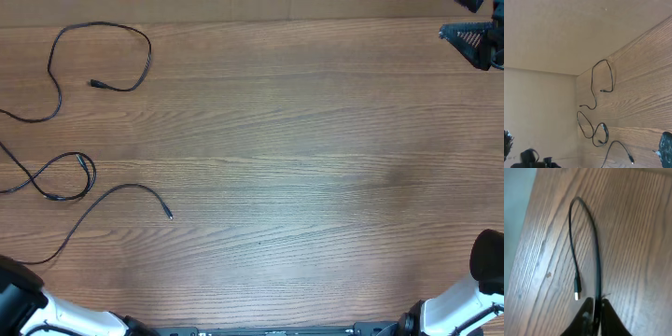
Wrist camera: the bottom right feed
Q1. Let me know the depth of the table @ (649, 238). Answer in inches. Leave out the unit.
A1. 10.3

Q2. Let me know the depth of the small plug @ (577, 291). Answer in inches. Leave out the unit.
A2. 11.3

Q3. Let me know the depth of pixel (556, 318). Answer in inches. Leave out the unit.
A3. 11.9

